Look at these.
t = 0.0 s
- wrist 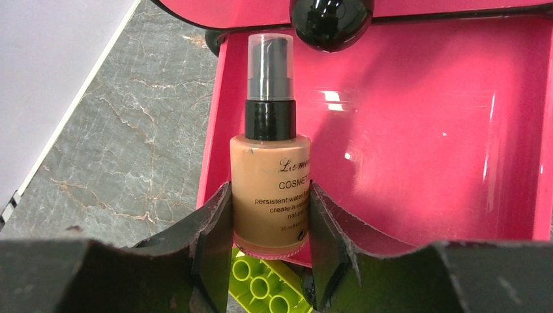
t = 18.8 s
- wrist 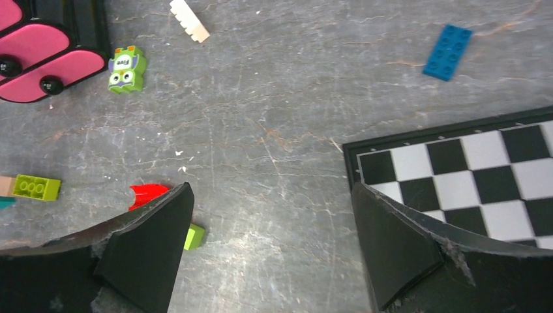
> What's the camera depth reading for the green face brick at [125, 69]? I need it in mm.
425 mm
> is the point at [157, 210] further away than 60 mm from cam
yes
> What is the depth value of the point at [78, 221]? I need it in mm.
414 mm
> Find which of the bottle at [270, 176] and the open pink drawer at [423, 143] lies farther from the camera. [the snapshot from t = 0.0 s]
the open pink drawer
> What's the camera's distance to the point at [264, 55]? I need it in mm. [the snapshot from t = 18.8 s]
392 mm
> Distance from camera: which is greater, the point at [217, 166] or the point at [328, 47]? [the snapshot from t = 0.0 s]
the point at [217, 166]
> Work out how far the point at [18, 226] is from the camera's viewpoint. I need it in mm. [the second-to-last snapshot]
316 mm
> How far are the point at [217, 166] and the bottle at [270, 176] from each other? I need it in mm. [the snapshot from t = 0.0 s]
77 mm
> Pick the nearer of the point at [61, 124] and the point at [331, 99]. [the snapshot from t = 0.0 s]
the point at [331, 99]
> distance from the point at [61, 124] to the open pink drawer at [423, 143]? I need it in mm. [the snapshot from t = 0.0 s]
365 mm
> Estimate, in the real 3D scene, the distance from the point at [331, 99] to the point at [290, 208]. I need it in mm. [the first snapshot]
92 mm
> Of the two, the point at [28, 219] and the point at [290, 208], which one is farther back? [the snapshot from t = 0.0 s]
the point at [28, 219]
